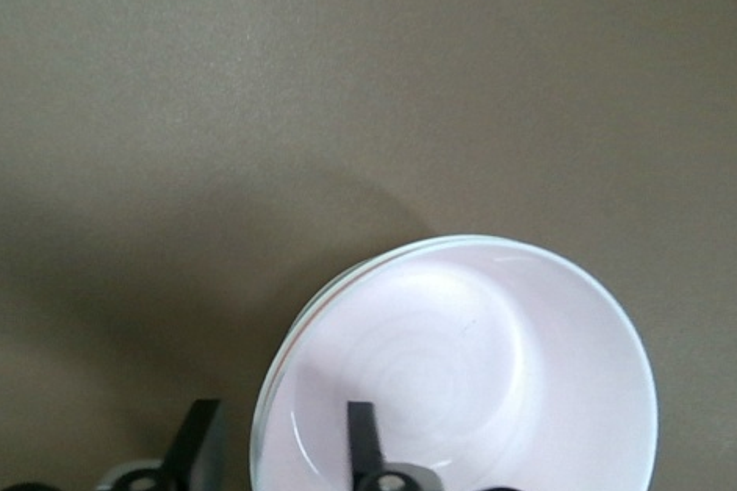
- what in-plane offset gets the end effector aligned with the white bowl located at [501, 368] in the wrist cam view
A rough figure will do.
- 73 mm to the right; 3 mm up.
- Along the gripper's axis, how far is the white bowl ahead of the jaws? A rough figure will do.
- 45 mm.
